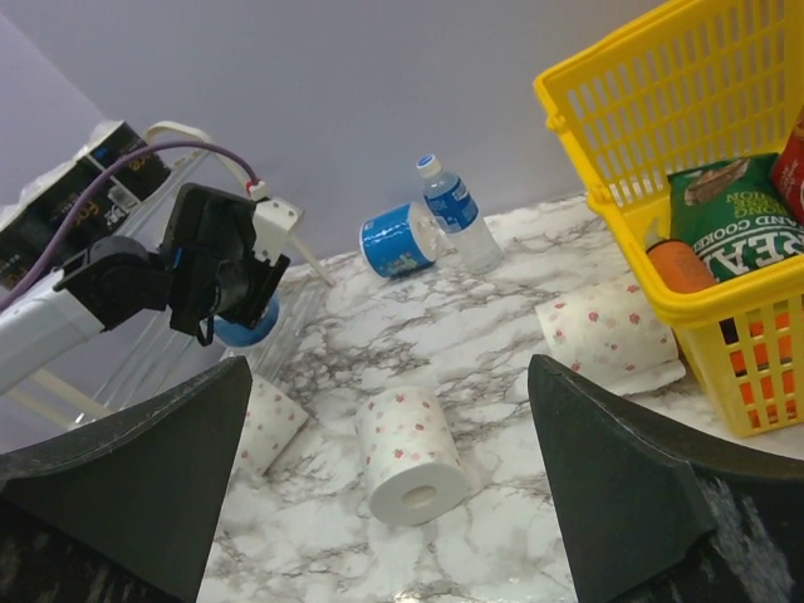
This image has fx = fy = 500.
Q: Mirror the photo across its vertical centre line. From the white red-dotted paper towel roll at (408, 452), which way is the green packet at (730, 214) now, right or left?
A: left
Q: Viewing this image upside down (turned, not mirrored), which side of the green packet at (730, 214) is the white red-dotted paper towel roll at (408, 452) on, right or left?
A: right
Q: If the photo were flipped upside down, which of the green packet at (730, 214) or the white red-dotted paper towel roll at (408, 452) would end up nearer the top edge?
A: the white red-dotted paper towel roll
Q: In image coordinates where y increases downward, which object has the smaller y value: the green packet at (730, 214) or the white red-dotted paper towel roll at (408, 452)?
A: the green packet
